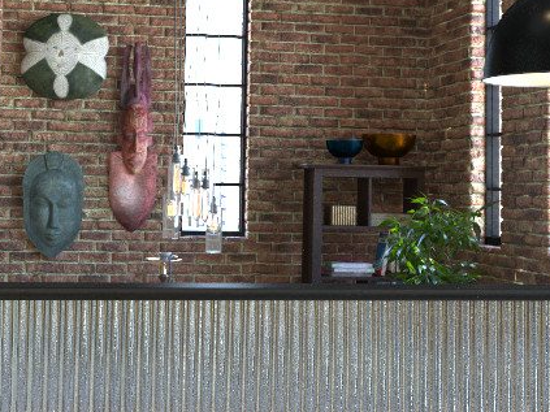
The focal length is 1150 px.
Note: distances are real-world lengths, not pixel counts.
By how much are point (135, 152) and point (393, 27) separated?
6.10ft

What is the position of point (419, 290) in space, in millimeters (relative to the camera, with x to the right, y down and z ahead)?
(125, 72, 1017)

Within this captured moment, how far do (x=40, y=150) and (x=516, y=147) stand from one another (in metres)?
2.74

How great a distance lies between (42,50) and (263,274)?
193 cm

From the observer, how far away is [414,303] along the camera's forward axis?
3.38ft

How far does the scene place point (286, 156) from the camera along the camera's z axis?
7138mm

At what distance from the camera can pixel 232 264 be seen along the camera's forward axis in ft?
23.2

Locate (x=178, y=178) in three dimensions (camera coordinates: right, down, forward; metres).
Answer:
(-0.45, -0.13, 5.31)

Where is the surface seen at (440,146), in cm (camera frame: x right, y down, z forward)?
(101, -37, 713)

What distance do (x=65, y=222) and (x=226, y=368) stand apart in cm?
586

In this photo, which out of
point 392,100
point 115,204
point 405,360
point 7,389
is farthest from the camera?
point 392,100

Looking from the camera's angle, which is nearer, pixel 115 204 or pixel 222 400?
pixel 222 400

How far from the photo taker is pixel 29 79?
21.9 feet

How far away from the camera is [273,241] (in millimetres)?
7130

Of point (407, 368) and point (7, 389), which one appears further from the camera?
point (407, 368)

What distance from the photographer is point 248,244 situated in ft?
23.3

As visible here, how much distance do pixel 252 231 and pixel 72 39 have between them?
1620mm

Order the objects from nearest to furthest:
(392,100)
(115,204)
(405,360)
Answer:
(405,360), (115,204), (392,100)

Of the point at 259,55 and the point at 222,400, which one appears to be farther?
the point at 259,55

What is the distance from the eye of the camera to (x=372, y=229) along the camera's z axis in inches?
287

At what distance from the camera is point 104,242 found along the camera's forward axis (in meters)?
6.87

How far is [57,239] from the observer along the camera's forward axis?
674 centimetres

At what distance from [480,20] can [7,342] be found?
6058mm
